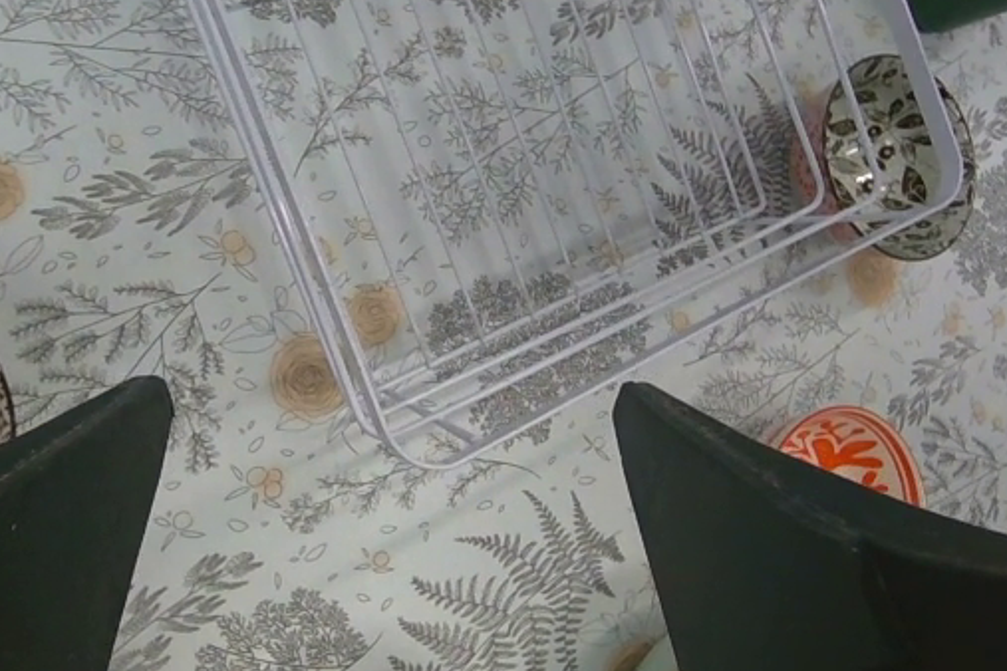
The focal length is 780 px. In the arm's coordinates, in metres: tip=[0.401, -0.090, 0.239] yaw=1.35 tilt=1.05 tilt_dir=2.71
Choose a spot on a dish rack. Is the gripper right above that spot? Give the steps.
Dish rack: pixel (489, 76)
Going straight down, the gripper lands at: (230, 404)
Offset right in the picture ≈ 0.127 m
Offset up in the picture ≈ 0.172 m
Picture right, in the arm's axes = (cos(yaw), sin(yaw)) = (cos(1.35), sin(1.35)) = (0.219, 0.976)
Picture up, in the arm's axes = (-sin(yaw), cos(yaw)) = (-0.976, 0.219)
Move = offset right × picture right + offset up × picture up = 0.127 × (0.219, 0.976) + 0.172 × (-0.976, 0.219) = (-0.140, 0.162) m
Target = tip + move = (0.401, -0.090) + (-0.140, 0.162) = (0.261, 0.072) m
Length of the move = √((-0.140)² + 0.162²) = 0.214 m
Lined up (within 0.02 m)? 0.214 ≥ 0.02, so no
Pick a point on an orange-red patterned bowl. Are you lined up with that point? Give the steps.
Orange-red patterned bowl: pixel (853, 443)
Going straight down, the gripper lands at: (230, 404)
Offset right in the picture ≈ 0.330 m
Offset up in the picture ≈ -0.020 m
Picture right, in the arm's axes = (cos(yaw), sin(yaw)) = (cos(1.35), sin(1.35)) = (0.219, 0.976)
Picture up, in the arm's axes = (-sin(yaw), cos(yaw)) = (-0.976, 0.219)
Move = offset right × picture right + offset up × picture up = 0.330 × (0.219, 0.976) + (-0.020) × (-0.976, 0.219) = (0.092, 0.318) m
Target = tip + move = (0.401, -0.090) + (0.092, 0.318) = (0.493, 0.228) m
Length of the move = √(0.092² + 0.318²) = 0.331 m
Lined up (within 0.02 m)? 0.331 ≥ 0.02, so no
